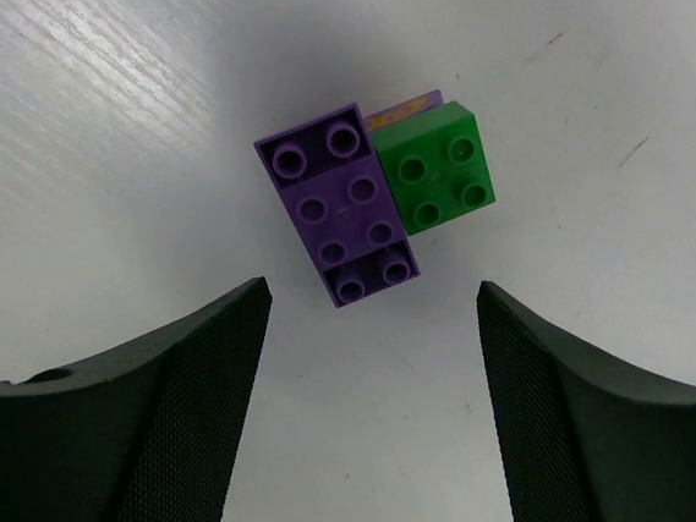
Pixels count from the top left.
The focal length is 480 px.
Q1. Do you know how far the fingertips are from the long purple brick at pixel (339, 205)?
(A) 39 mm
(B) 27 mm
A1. B

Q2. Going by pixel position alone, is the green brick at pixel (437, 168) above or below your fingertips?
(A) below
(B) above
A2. B

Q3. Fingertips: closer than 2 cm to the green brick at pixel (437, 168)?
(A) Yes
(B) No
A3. B

